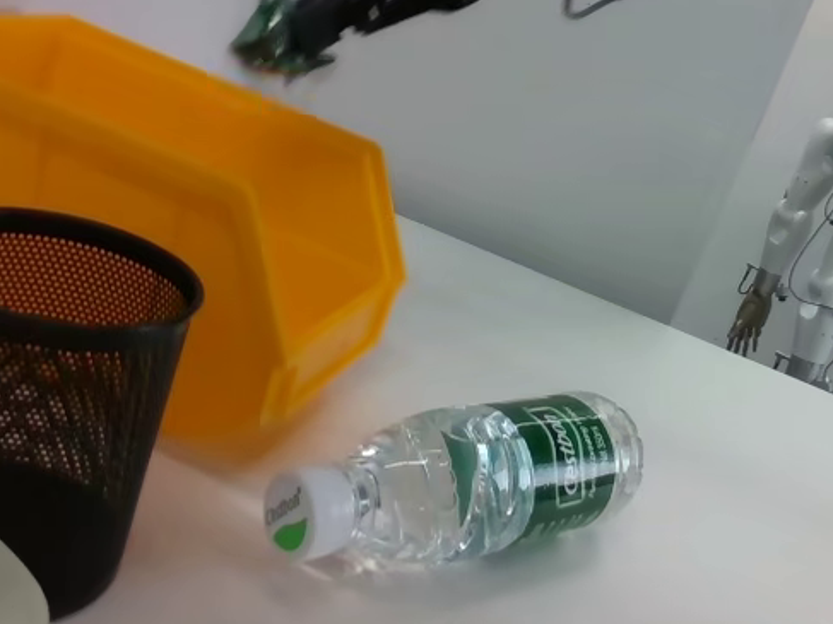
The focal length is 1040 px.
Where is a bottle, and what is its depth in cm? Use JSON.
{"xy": [454, 482], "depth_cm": 39.0}
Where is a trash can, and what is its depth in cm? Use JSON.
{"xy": [93, 306], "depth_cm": 35.4}
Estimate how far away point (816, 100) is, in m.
2.657
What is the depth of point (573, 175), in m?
0.848
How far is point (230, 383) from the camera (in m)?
0.411
